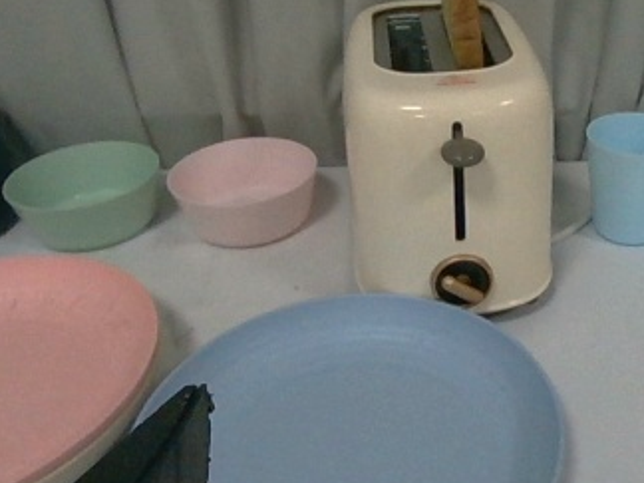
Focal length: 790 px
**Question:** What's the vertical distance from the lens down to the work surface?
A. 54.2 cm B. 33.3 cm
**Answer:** B

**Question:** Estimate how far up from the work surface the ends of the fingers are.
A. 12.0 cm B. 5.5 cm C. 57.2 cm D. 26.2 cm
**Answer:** D

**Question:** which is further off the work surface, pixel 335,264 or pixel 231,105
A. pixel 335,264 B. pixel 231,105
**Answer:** B

